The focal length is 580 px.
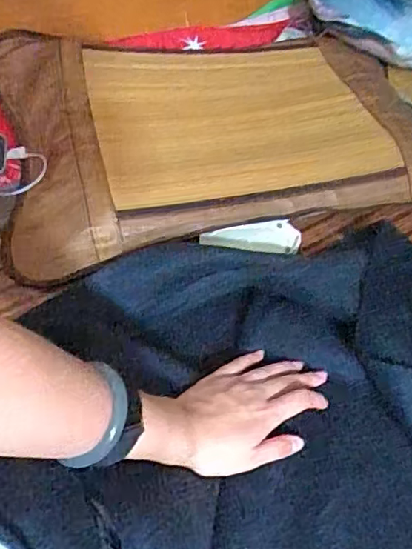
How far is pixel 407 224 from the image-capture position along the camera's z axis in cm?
75.9

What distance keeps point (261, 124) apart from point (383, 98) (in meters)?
0.202

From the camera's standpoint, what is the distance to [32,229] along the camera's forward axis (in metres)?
0.731

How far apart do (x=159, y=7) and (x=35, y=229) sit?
490 millimetres

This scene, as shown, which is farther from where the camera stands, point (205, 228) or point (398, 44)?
point (398, 44)

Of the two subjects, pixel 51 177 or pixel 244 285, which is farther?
pixel 51 177

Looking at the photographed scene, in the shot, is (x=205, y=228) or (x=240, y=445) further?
(x=205, y=228)

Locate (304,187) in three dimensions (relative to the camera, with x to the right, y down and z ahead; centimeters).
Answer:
(13.2, -11.7, 77.1)

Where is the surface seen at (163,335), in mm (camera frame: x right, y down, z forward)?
(-45, 64, 616)

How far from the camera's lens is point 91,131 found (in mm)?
781

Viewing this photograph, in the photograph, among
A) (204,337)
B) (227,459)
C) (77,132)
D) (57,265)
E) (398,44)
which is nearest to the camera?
(227,459)

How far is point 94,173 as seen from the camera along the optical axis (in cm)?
73.8

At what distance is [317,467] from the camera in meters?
0.530

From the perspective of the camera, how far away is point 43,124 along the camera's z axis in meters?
0.896

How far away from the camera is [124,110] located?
32.99 inches

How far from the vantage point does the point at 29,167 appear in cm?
82.7

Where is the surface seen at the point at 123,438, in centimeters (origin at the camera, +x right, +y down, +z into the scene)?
(-5.5, 11.1, 39.9)

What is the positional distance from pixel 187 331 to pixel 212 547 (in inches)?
8.64

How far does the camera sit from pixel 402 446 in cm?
52.8

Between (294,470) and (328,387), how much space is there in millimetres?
98

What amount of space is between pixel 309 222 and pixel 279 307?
0.178 meters

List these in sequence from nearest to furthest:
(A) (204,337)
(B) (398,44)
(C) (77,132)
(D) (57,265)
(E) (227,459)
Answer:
(E) (227,459) < (A) (204,337) < (D) (57,265) < (C) (77,132) < (B) (398,44)

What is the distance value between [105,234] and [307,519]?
391 millimetres
